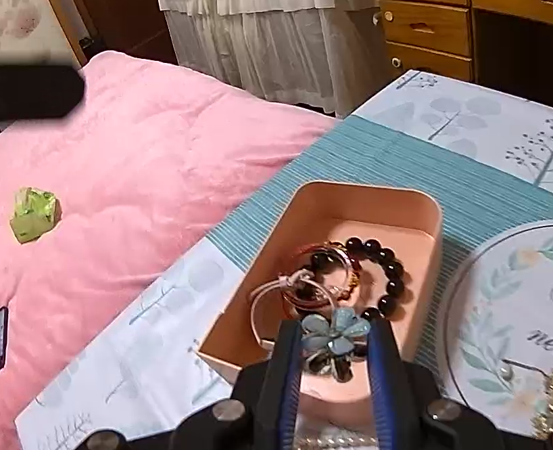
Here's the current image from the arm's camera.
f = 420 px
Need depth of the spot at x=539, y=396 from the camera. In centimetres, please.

21.0 centimetres

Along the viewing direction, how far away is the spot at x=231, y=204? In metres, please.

0.672 metres

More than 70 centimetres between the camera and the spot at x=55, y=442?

no

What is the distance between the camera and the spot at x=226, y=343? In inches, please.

11.4 inches

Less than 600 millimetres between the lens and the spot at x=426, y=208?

yes

